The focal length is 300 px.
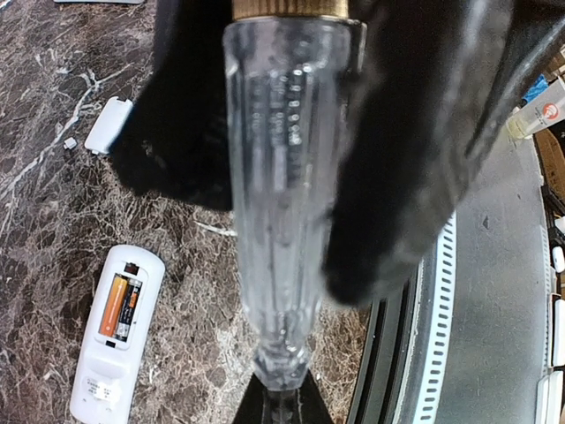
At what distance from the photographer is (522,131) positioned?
0.517 metres

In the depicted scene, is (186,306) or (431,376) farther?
(431,376)

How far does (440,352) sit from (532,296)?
0.965 ft

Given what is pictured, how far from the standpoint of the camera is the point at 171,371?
0.199 meters

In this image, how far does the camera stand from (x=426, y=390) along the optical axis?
0.866ft

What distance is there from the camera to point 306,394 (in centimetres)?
7.0

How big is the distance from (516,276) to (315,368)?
391 mm

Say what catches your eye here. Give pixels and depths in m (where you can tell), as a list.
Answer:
- clear-handled screwdriver (282, 194)
- small white chip (69, 141): 0.219 m

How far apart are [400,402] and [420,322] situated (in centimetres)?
8.8

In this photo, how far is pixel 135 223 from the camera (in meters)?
0.225

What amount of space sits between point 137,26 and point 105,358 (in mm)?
343

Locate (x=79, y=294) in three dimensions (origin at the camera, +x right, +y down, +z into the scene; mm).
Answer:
(-149, 62, 192)

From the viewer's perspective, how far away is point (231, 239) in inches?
9.81

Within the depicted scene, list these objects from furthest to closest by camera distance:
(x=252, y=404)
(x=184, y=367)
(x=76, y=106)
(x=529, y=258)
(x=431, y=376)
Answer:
(x=529, y=258) > (x=431, y=376) > (x=76, y=106) > (x=184, y=367) > (x=252, y=404)

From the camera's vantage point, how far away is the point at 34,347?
165 millimetres

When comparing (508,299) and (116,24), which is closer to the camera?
(116,24)

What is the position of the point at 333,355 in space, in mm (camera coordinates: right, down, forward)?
(52, 127, 247)

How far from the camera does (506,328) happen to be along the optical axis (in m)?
0.339
